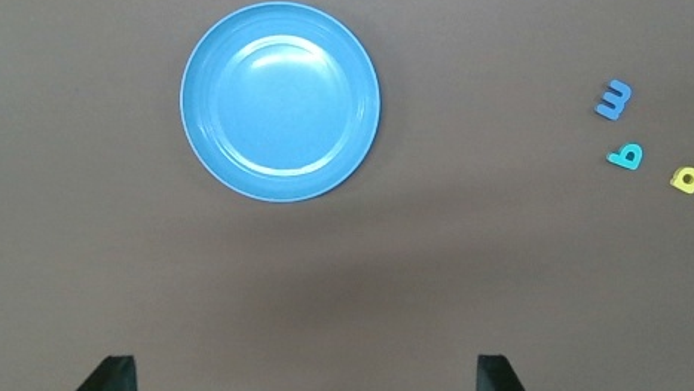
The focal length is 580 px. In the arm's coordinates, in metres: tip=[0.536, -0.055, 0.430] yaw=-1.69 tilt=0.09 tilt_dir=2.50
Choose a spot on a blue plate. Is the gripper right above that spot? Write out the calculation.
Blue plate: at (280, 100)
Where the gripper would land: (354, 141)
Offset right in the picture ~ -0.075 m
Offset up in the picture ~ 0.042 m
Picture right, in the arm's axes = (cos(yaw), sin(yaw)) = (cos(-1.69), sin(-1.69)) = (-0.119, -0.993)
Picture up, in the arm's axes = (-sin(yaw), cos(yaw)) = (0.993, -0.119)
Move = offset right * picture right + offset up * picture up = -0.075 * (-0.119, -0.993) + 0.042 * (0.993, -0.119) = (0.051, 0.069) m
New position = tip + move = (0.536, -0.055) + (0.051, 0.069) = (0.587, 0.014) m
Length of the move = sqrt(0.051**2 + 0.069**2) = 0.086 m
Lined up (within 0.02 m)? 0.086 >= 0.02, so no
